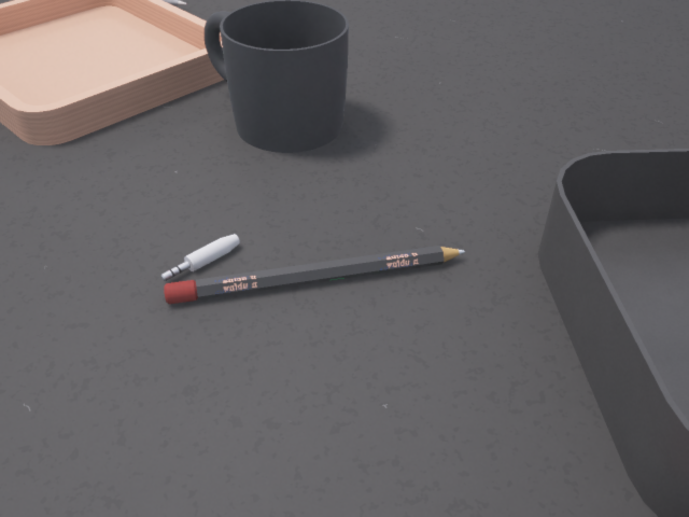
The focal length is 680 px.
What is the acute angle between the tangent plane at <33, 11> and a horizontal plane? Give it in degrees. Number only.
90
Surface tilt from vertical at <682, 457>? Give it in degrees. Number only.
0
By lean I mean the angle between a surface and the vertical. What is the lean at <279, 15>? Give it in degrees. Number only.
1
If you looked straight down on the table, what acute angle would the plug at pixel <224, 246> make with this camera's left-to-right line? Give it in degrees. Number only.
43
